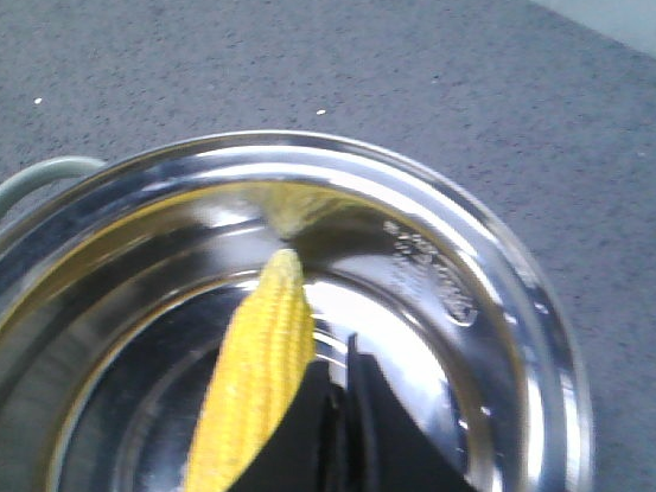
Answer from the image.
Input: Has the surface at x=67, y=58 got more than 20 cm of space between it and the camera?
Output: yes
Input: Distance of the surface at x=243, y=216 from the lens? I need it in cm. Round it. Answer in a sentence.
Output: Relative to the camera, the surface at x=243, y=216 sits at a depth of 28 cm.
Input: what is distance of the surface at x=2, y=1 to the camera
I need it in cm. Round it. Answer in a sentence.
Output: Measured from the camera, the surface at x=2, y=1 is 54 cm away.
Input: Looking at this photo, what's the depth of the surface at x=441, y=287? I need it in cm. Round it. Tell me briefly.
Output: The surface at x=441, y=287 is at a depth of 24 cm.
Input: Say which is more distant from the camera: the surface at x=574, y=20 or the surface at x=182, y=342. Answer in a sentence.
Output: Checking the surface at x=574, y=20 against the surface at x=182, y=342, the farther from the camera turns out to be the surface at x=574, y=20.
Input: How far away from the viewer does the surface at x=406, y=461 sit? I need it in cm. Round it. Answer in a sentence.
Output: From the lens, the surface at x=406, y=461 is about 8 cm away.
